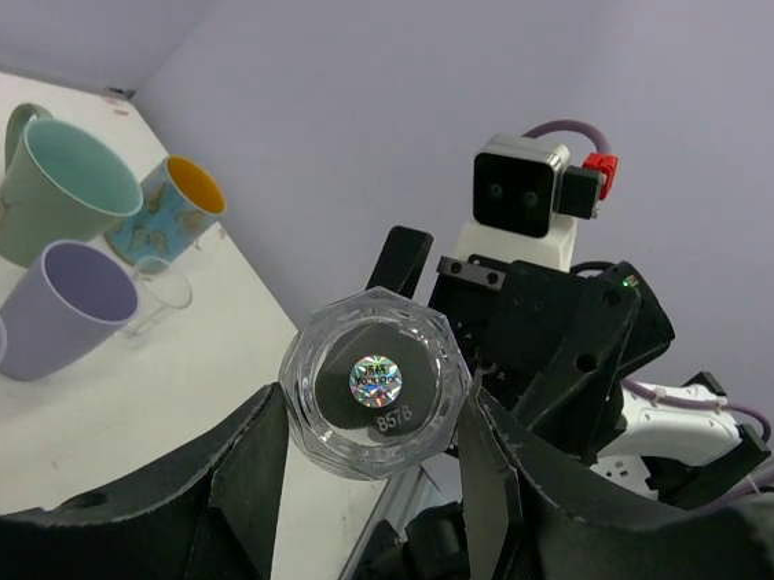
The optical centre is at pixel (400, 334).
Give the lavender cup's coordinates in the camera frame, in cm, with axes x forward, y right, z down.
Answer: (42.1, -26.3, -5.2)
